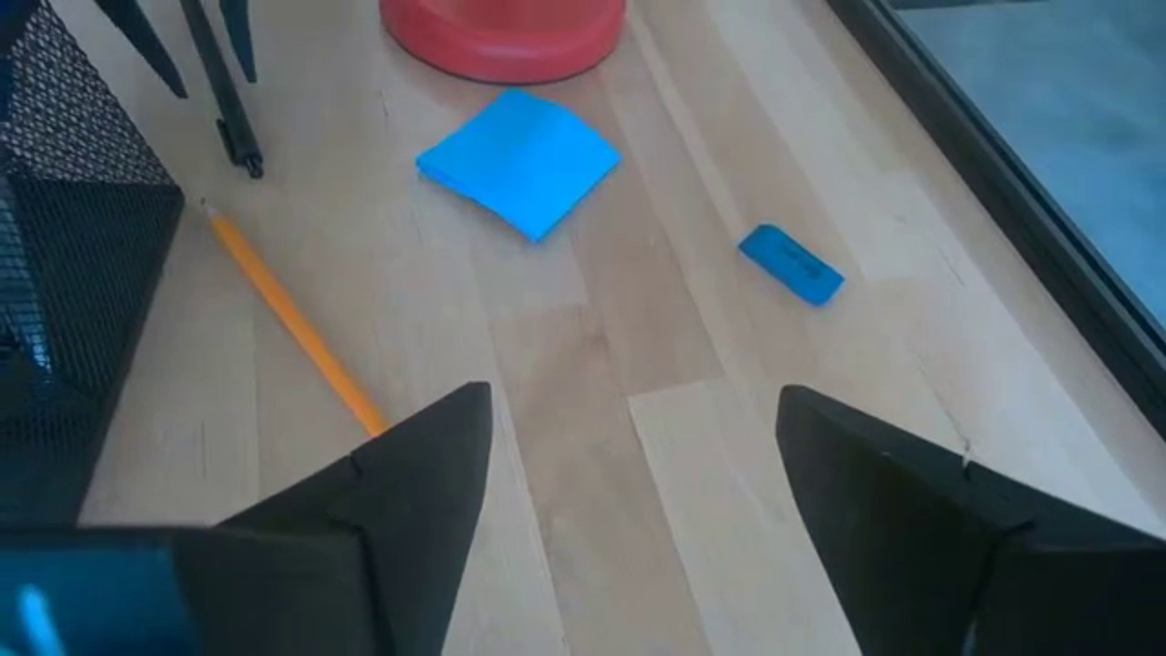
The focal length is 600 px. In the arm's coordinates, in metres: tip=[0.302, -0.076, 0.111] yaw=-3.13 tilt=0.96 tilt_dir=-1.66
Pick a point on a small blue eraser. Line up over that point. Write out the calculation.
Small blue eraser: pixel (791, 265)
Spot straight below the gripper: (564, 573)
Offset right in the image ~ 0.108 m
Offset up in the image ~ 0.142 m
Image right, in the arm's axes = (cos(yaw), sin(yaw)) = (cos(-3.13), sin(-3.13)) = (-1.000, -0.012)
Image up, in the arm's axes = (-sin(yaw), cos(yaw)) = (0.012, -1.000)
Move = offset right * image right + offset up * image up = 0.108 * (-1.000, -0.012) + 0.142 * (0.012, -1.000) = (-0.106, -0.143) m
New position = tip + move = (0.302, -0.076) + (-0.106, -0.143) = (0.196, -0.219) m
Length of the move = sqrt((-0.106)**2 + (-0.143)**2) = 0.178 m
Lined up before moving (within 0.02 m)? 0.178 >= 0.02, so no
